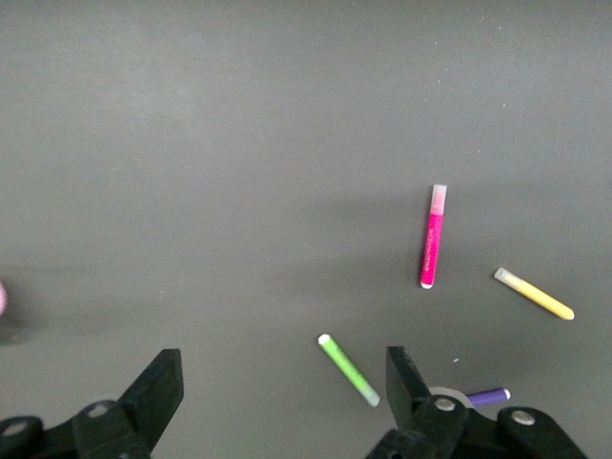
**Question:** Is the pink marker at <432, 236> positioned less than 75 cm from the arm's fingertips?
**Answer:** Yes.

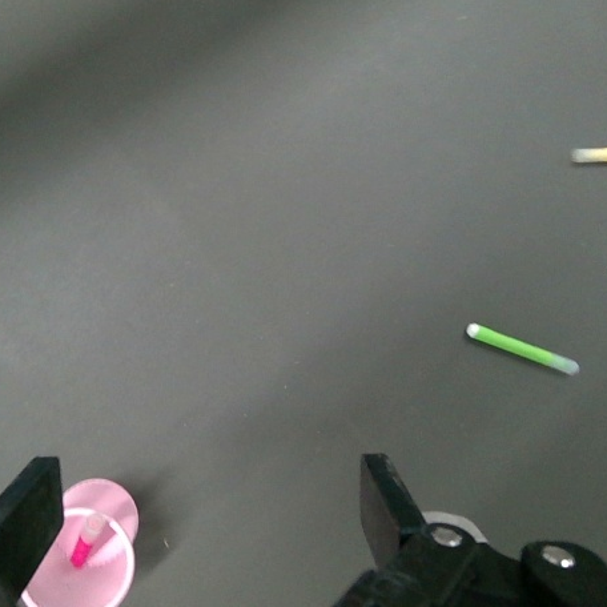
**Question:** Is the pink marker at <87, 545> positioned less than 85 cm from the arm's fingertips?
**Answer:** Yes.

